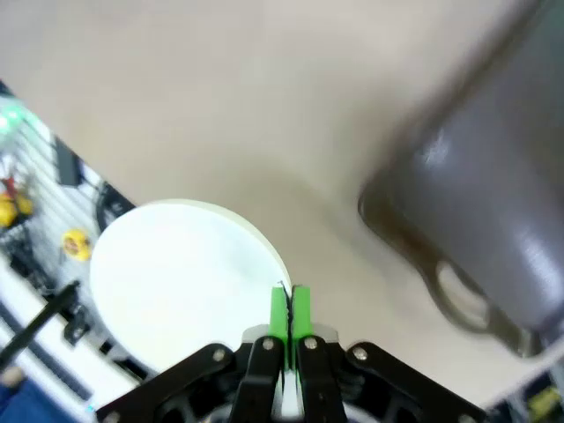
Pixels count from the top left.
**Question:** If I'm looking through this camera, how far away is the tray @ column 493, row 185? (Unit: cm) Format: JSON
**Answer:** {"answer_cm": 21.1}

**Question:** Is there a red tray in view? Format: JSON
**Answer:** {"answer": false}

